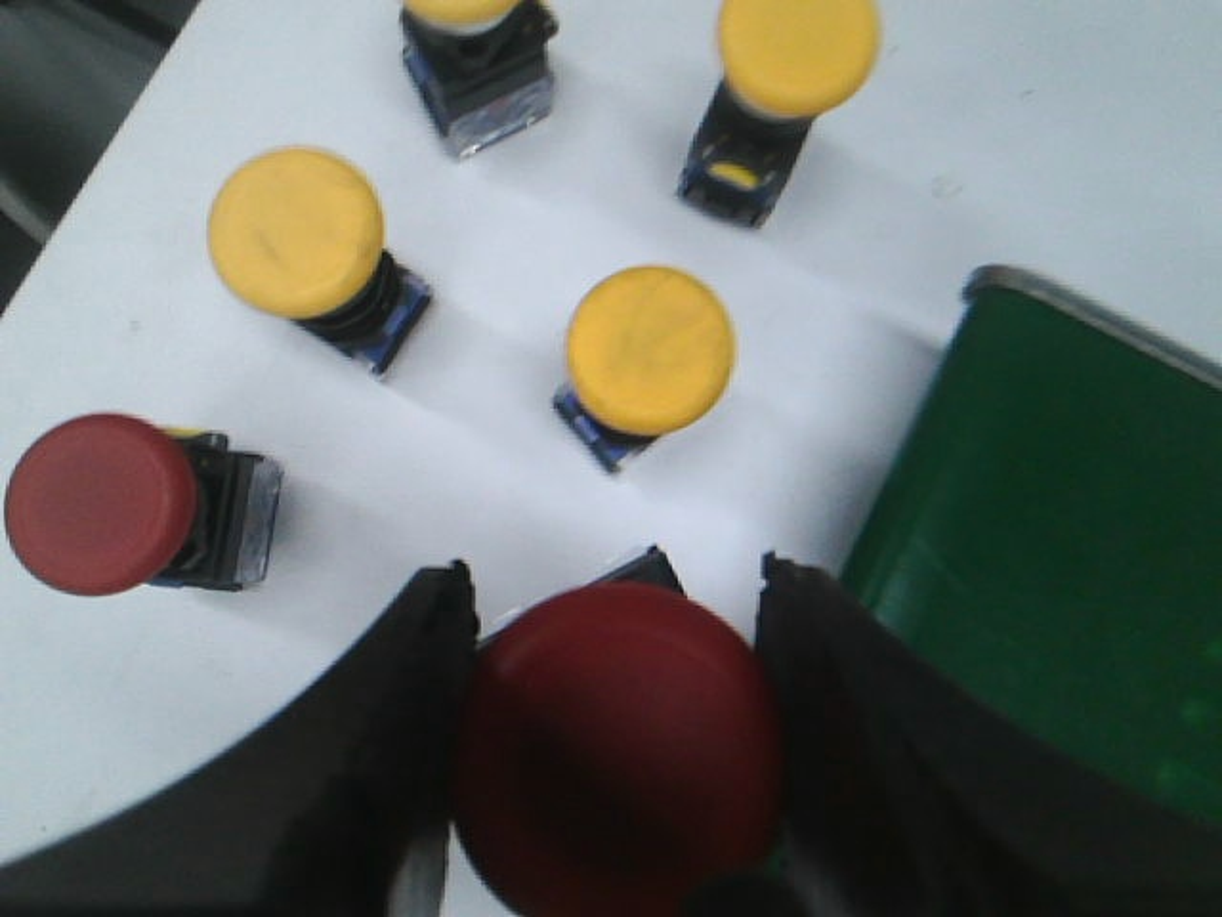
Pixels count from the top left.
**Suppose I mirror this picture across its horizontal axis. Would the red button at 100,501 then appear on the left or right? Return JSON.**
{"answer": "left"}

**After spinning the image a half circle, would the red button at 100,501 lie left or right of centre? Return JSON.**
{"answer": "right"}

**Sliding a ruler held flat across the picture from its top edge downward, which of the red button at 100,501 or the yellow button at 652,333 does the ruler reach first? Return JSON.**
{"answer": "the yellow button"}

